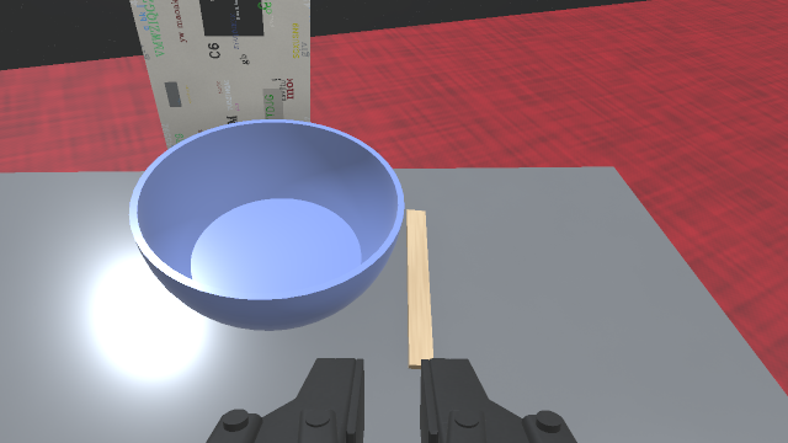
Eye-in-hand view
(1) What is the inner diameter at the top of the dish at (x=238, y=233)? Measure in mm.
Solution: 99
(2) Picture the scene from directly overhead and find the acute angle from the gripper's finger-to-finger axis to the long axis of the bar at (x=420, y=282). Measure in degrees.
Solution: 90
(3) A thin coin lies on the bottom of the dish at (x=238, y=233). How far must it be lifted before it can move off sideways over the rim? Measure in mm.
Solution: 37
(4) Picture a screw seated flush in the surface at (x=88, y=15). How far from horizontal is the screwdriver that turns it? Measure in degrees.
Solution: 0
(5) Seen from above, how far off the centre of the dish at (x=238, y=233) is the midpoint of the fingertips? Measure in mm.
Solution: 101
